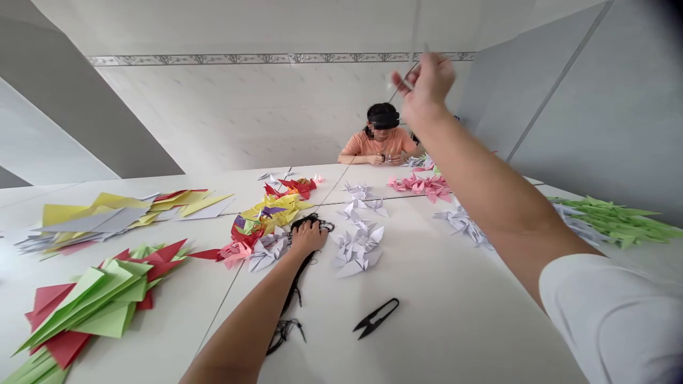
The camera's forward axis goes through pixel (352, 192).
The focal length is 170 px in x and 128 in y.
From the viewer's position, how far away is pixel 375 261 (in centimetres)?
41.4

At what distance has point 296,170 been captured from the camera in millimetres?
1106

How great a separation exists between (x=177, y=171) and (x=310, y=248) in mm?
2129

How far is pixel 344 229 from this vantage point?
544 mm

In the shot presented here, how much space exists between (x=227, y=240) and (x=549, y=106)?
79.78 inches

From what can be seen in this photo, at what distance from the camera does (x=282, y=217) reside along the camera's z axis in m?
0.595

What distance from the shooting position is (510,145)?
1.465m

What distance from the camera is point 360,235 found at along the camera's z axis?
502 millimetres

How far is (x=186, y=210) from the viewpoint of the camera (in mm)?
704

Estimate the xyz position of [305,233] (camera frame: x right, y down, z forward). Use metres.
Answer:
(-0.132, 0.153, 0.472)

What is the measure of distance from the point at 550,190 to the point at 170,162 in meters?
2.712

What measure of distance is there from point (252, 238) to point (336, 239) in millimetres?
230

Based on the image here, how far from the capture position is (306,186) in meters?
0.765

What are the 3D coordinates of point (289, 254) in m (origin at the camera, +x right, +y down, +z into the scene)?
(-0.137, 0.179, 0.364)

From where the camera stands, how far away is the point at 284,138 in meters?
1.979

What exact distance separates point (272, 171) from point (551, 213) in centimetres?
119.0

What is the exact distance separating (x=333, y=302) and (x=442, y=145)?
420mm

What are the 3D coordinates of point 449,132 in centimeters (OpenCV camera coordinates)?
(12.6, -10.2, 21.9)
